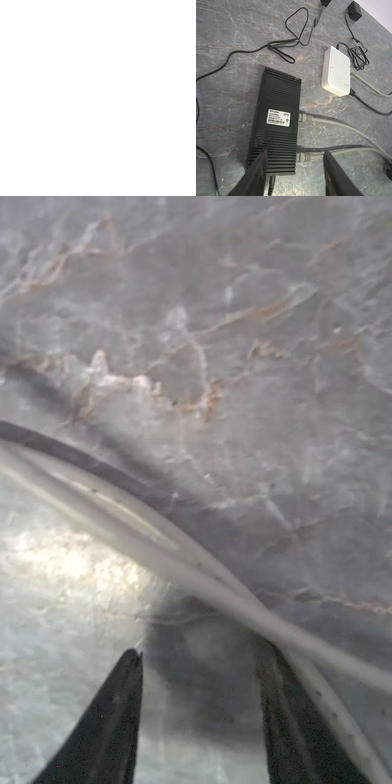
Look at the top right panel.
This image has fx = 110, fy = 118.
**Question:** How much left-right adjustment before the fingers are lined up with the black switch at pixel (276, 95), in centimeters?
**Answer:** 2.3 centimeters left, approximately.

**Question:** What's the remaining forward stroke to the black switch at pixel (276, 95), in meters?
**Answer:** Roughly 0.094 meters ahead of the tips.

